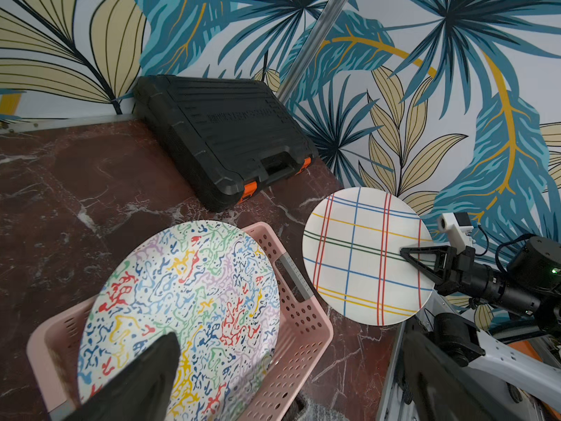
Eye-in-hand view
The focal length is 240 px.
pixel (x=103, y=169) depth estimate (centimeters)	39.9
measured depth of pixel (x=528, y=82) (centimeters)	49.6
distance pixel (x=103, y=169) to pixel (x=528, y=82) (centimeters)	86.7
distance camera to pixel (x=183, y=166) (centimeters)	44.9
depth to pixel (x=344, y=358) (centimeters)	45.9
